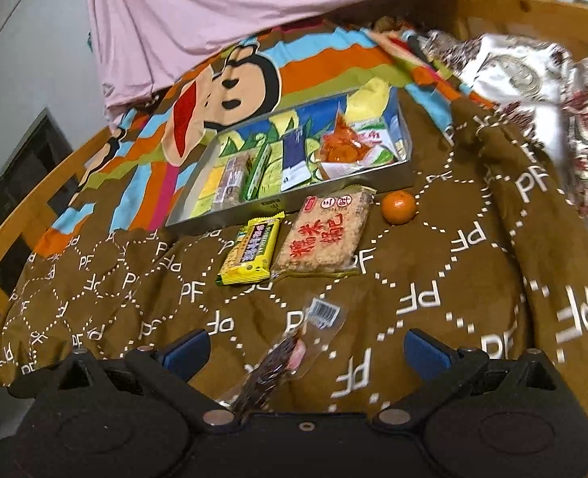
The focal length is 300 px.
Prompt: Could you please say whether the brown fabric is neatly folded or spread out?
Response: Spread out

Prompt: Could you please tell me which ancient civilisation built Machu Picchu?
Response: The Inca

Prompt: Could you estimate how far pixel [236, 331] is from the camera (metres)? Format: JSON
Response: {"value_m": 0.254}

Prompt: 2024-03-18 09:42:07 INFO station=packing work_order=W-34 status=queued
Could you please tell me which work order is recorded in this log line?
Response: W-34

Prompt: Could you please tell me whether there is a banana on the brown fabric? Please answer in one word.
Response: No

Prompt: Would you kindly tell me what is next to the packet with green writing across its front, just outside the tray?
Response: The large writing on that packet is red rather than green, and a small orange fruit is next to it.

